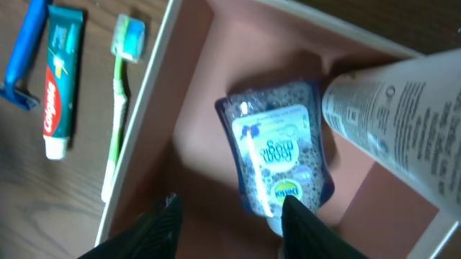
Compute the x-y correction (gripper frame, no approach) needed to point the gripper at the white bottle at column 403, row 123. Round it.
Right by 7 cm / up by 4 cm
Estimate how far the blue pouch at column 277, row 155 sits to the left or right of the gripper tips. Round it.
Right by 4 cm
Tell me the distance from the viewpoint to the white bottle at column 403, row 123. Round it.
9 cm
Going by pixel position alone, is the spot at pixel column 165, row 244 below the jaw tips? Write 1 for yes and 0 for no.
1
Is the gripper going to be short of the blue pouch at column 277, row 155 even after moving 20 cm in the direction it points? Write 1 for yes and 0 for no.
0
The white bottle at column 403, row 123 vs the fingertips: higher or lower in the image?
Higher
